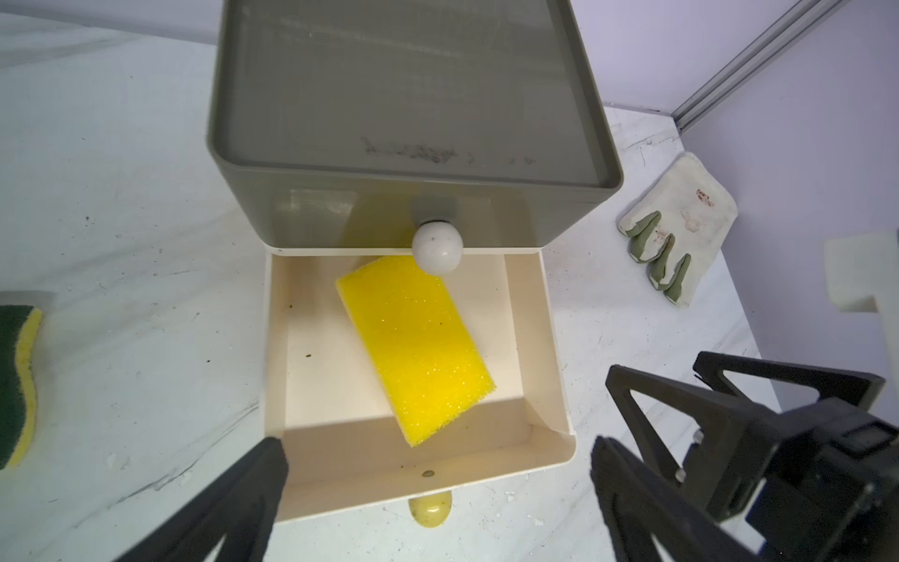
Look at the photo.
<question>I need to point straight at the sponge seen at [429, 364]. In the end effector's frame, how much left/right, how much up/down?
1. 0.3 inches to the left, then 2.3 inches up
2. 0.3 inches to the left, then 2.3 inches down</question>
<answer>2</answer>
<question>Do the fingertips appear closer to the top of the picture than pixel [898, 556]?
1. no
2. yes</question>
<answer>2</answer>
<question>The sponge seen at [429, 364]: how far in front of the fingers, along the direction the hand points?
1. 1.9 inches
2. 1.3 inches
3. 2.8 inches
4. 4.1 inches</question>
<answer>4</answer>
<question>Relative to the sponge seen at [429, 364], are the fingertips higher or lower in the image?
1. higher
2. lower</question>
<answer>2</answer>
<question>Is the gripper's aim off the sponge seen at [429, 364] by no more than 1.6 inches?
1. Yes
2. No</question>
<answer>2</answer>
